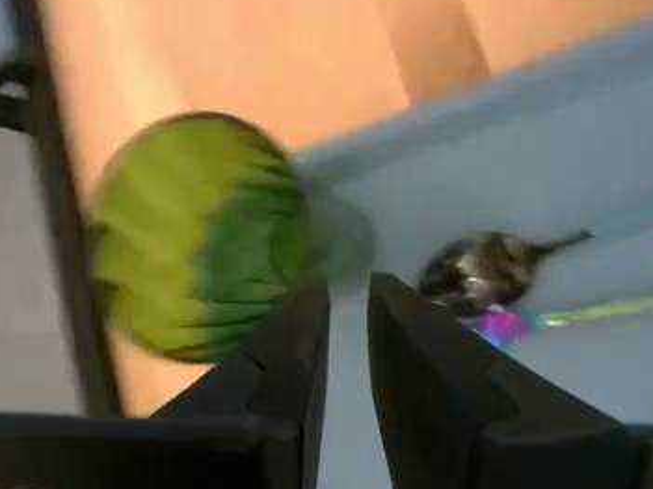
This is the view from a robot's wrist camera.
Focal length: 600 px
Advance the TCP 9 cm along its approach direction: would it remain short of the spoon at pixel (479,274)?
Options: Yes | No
Yes
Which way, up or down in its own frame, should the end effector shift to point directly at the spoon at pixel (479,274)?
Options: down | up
down
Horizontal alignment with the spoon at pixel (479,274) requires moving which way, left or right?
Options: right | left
right
